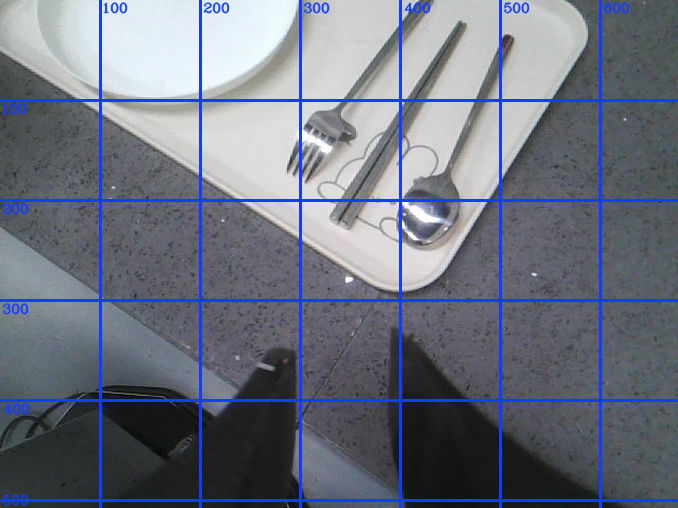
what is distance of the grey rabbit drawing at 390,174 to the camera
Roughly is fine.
about 0.34 metres
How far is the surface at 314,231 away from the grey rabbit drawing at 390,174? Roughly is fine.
about 0.06 metres
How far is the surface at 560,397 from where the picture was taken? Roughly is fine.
about 0.29 metres
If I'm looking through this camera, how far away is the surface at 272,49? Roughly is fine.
about 0.37 metres
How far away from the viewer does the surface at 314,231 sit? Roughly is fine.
about 0.33 metres
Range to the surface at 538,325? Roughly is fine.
about 0.31 metres
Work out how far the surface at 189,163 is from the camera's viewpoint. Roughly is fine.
about 0.34 metres
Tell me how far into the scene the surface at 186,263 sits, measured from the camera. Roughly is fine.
about 0.32 metres
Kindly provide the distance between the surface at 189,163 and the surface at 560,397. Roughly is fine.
about 0.27 metres
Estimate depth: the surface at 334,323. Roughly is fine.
about 0.31 metres
